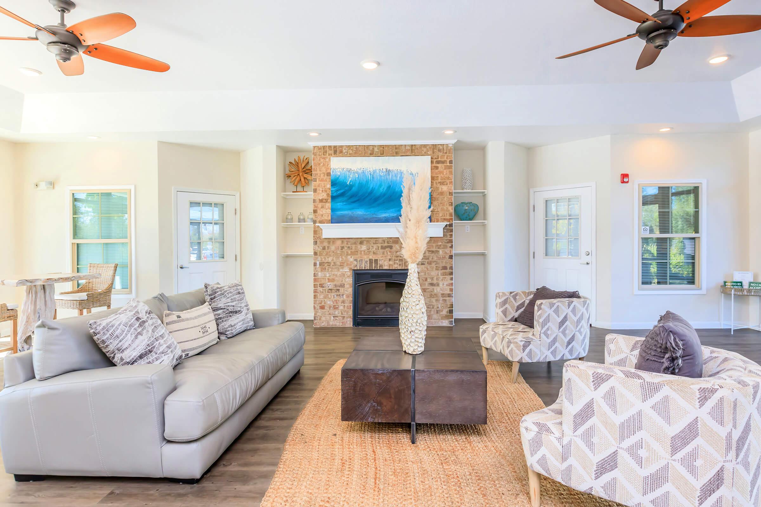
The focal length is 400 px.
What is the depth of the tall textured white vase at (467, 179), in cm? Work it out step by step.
Edge pixels: (467, 167), (467, 190)
Real size ≈ 35.0 cm
Size in pixels = 190 − 167 = 23 px
Depth = focal length × real size / size in pixels = 400 × 35.0 / 23 = 608.7 cm
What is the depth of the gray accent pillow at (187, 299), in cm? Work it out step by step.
Edge pixels: (166, 305), (204, 296)
Real size ≈ 30.1 cm
Size in pixels = √((204 − 166)² + (305 − 296)²) = 39 px
Depth = focal length × real size / size in pixels = 400 × 30.1 / 39 = 308.7 cm
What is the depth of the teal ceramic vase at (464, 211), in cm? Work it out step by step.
Edge pixels: (454, 210), (478, 210)
Real size ≈ 36.7 cm
Size in pixels = 478 − 454 = 24 px
Depth = focal length × real size / size in pixels = 400 × 36.7 / 24 = 611.7 cm
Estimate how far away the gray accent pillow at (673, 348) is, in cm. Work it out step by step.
Edge pixels: (635, 366), (702, 365)
Real size ≈ 25.5 cm
Size in pixels = √((702 − 635)² + (366 − 365)²) = 67 px
Depth = focal length × real size / size in pixels = 400 × 25.5 / 67 = 152.2 cm
